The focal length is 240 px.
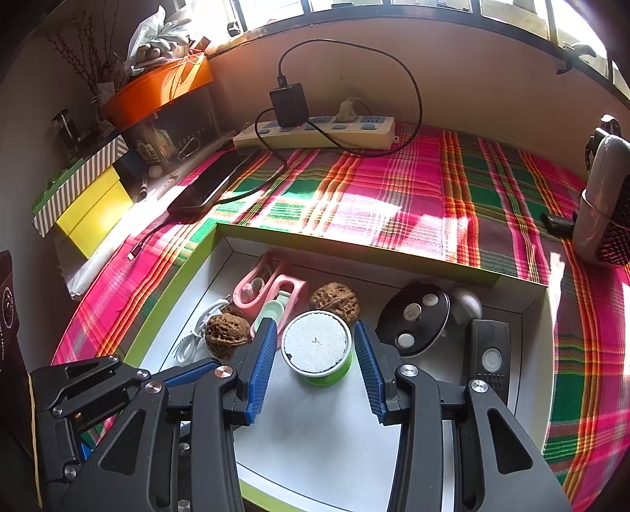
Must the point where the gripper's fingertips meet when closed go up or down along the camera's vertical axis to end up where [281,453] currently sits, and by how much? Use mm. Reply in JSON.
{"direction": "down", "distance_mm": 68}

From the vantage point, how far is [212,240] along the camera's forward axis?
0.180 metres

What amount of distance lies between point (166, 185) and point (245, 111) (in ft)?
0.779

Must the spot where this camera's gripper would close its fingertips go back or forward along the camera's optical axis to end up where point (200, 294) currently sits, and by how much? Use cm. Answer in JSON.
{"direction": "forward", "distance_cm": 4.7}

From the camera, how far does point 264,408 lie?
121mm

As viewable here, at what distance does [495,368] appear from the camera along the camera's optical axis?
8.8 centimetres

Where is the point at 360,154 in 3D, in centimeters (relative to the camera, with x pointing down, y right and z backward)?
(-13.7, 5.8, -27.5)

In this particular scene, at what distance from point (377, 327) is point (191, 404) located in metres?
0.106

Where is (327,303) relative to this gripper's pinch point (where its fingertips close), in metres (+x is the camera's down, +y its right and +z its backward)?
(-0.015, 0.007, -0.002)

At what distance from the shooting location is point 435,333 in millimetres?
108

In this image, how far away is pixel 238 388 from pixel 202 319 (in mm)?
92

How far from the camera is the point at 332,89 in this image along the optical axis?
1.132ft

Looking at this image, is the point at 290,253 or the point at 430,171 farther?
the point at 430,171

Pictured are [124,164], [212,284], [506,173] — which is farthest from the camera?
[124,164]

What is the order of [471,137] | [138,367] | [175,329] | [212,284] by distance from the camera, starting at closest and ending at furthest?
[138,367], [175,329], [212,284], [471,137]

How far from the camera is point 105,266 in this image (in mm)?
253

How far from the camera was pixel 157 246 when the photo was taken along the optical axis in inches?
9.59

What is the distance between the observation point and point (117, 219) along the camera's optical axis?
33.4cm

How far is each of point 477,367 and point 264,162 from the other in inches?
13.16

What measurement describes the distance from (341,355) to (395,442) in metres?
0.061

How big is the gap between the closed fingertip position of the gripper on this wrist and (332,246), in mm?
52

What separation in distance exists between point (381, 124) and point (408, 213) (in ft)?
0.548

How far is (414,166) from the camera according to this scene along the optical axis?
24.6 cm

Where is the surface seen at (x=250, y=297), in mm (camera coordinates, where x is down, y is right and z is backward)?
(22, -41, -155)

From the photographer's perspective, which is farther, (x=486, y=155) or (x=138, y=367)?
(x=486, y=155)

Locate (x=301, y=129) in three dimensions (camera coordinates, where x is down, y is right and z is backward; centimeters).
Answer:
(-19.7, -1.6, -31.5)

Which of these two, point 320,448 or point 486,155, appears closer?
point 320,448
